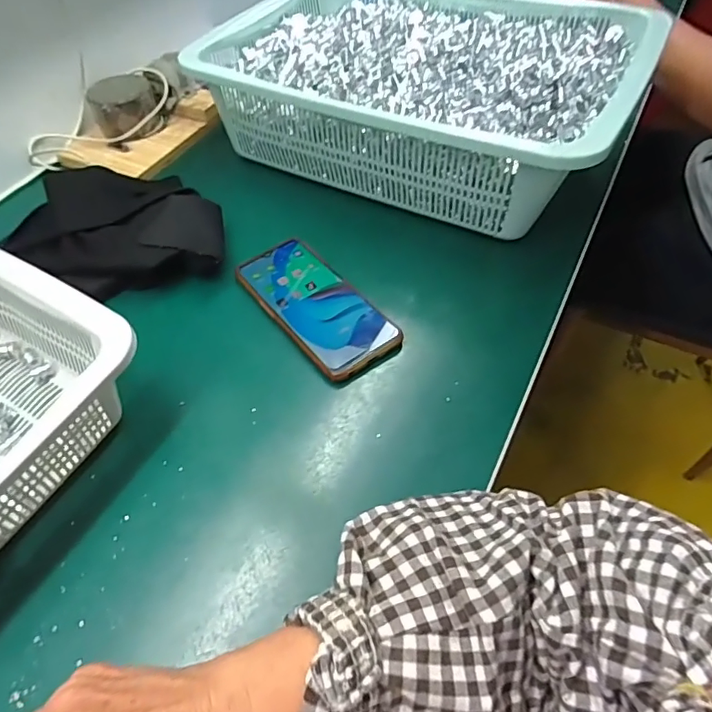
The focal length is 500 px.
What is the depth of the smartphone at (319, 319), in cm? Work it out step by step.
Opposite edges: (266, 250), (373, 363)
True size across the view ~ 13.8 cm
Apparent size = sqrt((373 - 266)**2 + (363 - 250)**2) = 156 px
Depth = focal length * true size / apparent size = 500 * 13.8 / 156 = 44.2 cm
